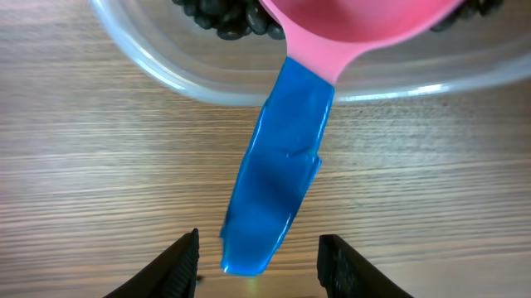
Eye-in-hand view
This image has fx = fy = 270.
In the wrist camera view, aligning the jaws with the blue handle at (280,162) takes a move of 0.006 m right and 0.029 m up.
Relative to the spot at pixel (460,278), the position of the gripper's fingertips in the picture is higher.
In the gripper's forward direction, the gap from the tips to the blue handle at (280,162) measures 0.009 m.
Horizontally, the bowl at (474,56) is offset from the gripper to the right.
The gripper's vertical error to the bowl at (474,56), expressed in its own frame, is 0.055 m up.
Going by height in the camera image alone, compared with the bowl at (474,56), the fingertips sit lower.
